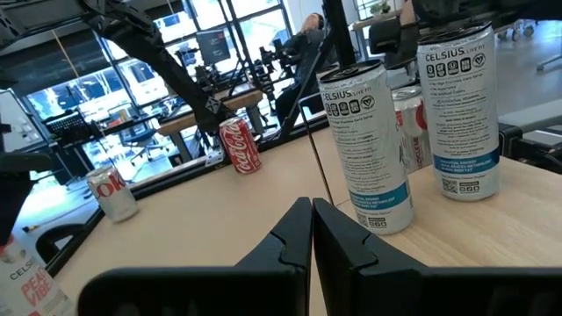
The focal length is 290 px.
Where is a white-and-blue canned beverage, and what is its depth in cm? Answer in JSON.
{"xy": [356, 93], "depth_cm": 22.8}
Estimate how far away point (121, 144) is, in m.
4.429
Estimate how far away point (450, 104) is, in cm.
24.6
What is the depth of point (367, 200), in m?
0.274
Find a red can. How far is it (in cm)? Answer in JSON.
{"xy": [237, 137], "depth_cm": 65.0}
